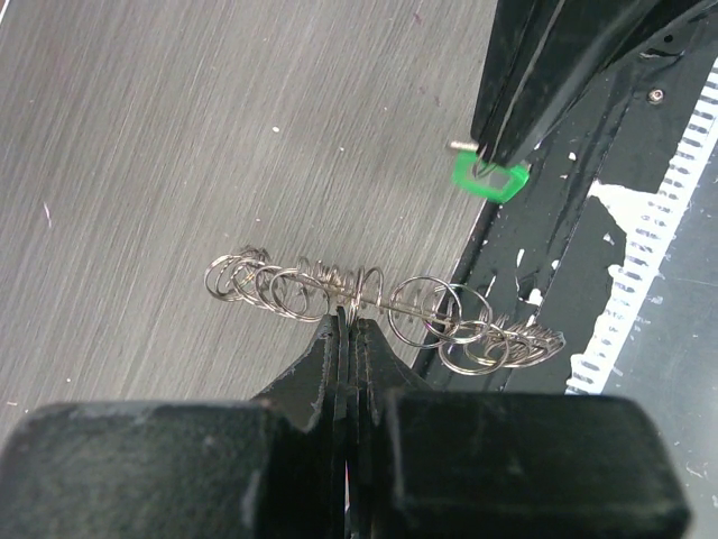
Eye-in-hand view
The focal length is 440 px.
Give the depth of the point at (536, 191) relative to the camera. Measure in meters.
0.344m

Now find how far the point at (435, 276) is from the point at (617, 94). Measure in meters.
0.197m

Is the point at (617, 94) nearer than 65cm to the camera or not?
Yes

